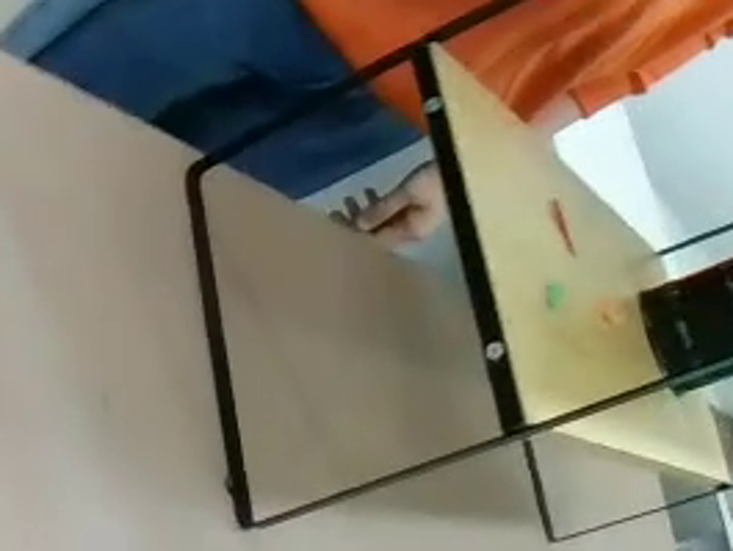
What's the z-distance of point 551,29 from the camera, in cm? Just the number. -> 79.2
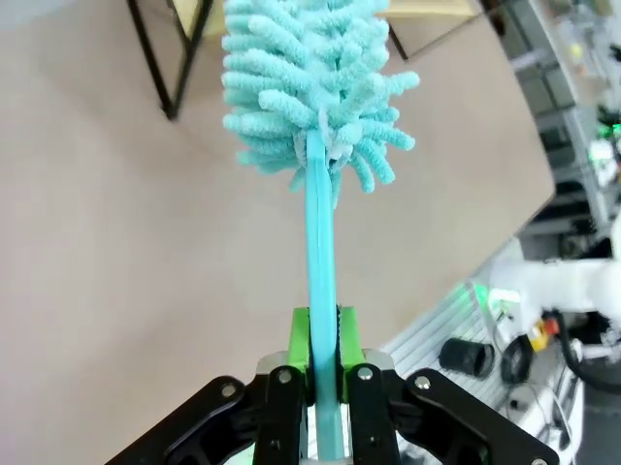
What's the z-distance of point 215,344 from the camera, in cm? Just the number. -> 37.8
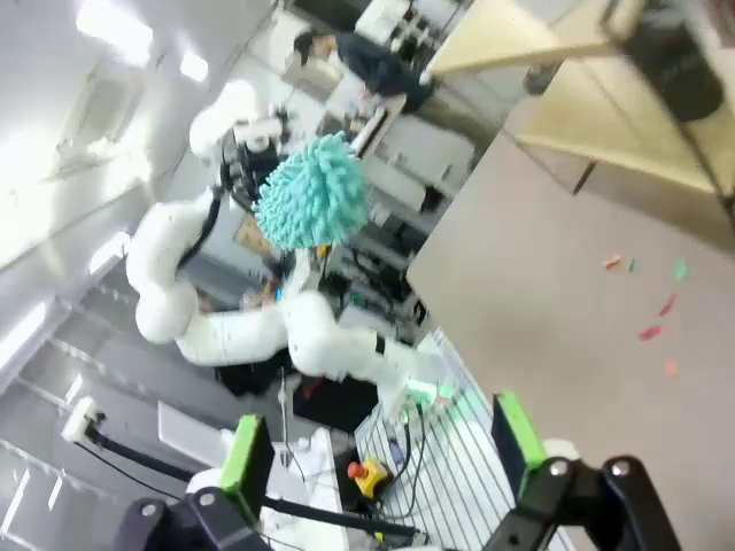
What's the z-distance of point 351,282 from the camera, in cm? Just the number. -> 242.4
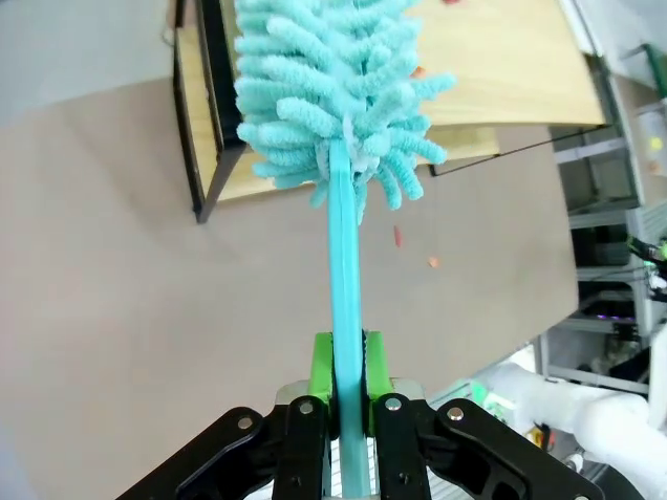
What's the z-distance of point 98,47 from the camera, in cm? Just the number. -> 43.6
